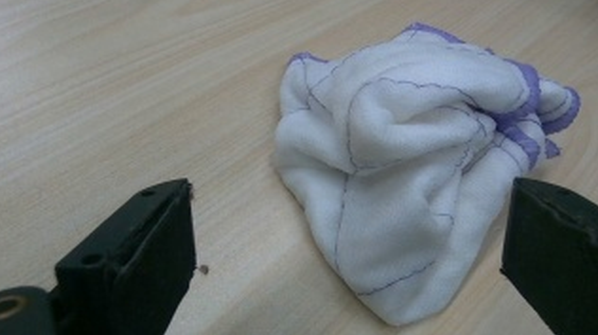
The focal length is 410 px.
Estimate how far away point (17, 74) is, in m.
0.173
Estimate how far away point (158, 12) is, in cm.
21.2
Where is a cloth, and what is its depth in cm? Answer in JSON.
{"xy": [419, 118], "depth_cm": 12.6}
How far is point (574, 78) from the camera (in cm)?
24.3
